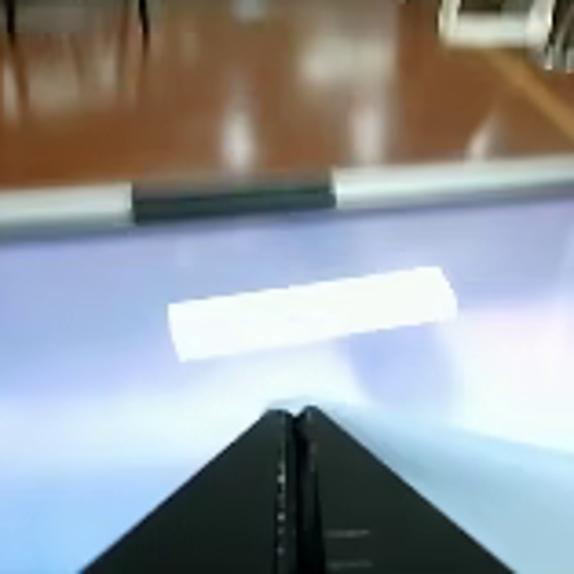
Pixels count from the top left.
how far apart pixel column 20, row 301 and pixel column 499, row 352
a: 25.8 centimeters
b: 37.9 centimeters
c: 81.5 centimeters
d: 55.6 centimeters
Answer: d
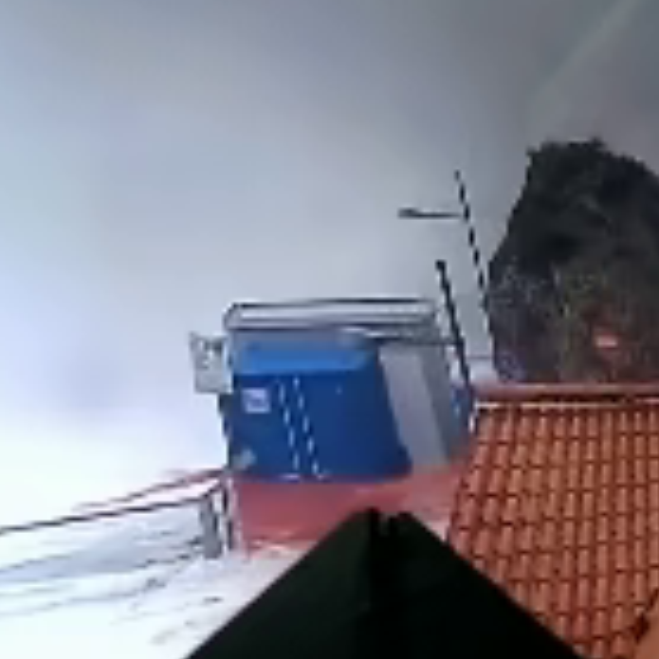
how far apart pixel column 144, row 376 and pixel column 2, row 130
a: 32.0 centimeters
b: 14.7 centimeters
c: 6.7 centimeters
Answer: b
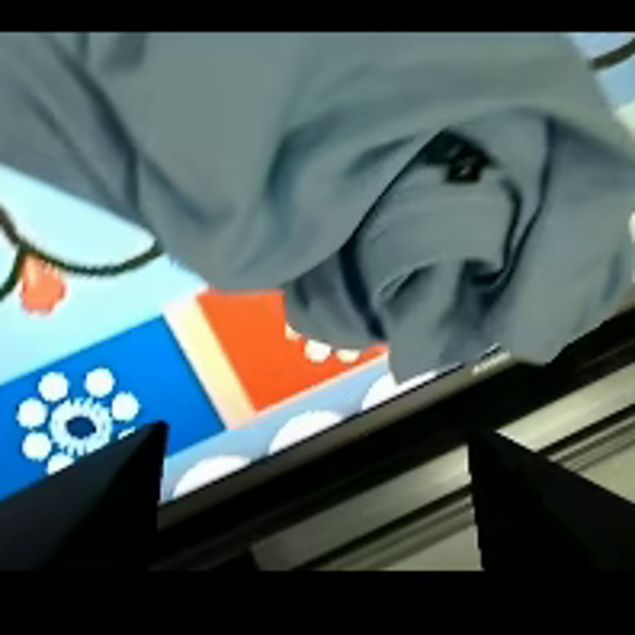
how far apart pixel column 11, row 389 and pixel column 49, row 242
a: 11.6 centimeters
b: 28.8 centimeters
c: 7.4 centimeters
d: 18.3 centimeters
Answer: c
